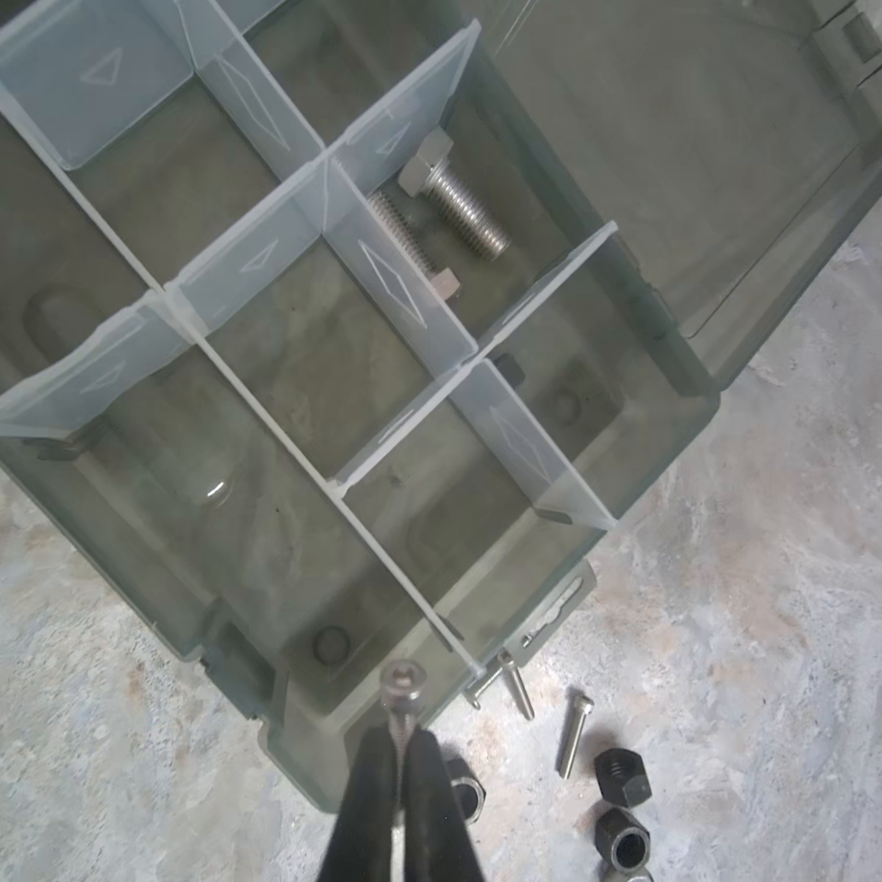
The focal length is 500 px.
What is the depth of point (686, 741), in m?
0.238
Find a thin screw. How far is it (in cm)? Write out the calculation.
Position in the image: (582, 705)
Edge pixels: (558, 773), (585, 696)
Apparent span = √((585 − 558)² + (773 − 696)²) = 82 px
Real span ≈ 3.5 cm
Distance = focal length × real span ÷ apparent span = 500 × 3.5 ÷ 82 = 21.3 cm
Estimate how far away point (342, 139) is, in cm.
14.5
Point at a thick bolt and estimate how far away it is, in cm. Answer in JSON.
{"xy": [425, 178], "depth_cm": 19.8}
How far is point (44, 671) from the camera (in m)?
0.180
